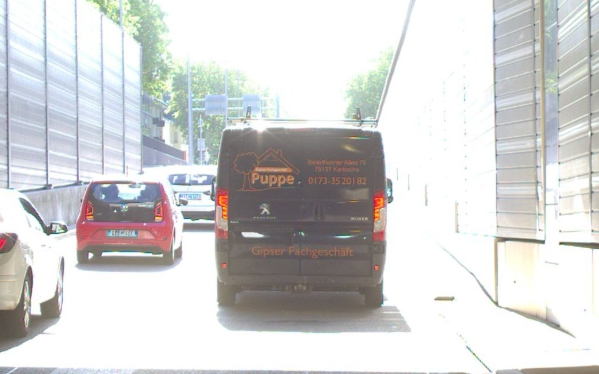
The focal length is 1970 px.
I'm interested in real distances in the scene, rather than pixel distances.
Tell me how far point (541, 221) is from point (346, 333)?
310cm

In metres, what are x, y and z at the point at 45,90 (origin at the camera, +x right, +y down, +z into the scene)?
(-5.26, -1.99, 40.89)

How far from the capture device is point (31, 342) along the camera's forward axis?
1827 cm

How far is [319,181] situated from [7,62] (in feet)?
50.1

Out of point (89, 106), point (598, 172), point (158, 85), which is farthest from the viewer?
point (158, 85)

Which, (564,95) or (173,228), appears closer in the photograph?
(564,95)

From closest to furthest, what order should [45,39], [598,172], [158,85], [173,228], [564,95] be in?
[598,172] < [564,95] < [173,228] < [45,39] < [158,85]

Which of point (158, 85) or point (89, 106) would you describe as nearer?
point (89, 106)

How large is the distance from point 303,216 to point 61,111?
2144 cm

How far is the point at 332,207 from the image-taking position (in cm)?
2254

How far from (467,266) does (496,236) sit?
4084 millimetres

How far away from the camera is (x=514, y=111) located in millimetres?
23156

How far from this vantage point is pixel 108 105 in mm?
50783

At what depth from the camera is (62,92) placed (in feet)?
142

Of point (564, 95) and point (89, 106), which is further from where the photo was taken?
point (89, 106)

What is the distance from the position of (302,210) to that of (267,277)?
2.84ft

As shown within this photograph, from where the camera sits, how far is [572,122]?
19.6 meters

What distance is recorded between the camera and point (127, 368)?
16.0 meters

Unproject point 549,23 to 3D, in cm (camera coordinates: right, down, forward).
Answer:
(269, -174, 2116)

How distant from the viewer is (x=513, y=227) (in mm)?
23254

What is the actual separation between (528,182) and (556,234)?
154 centimetres

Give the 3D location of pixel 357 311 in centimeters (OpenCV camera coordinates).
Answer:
(68, 145, 2316)

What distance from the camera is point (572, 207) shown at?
774 inches
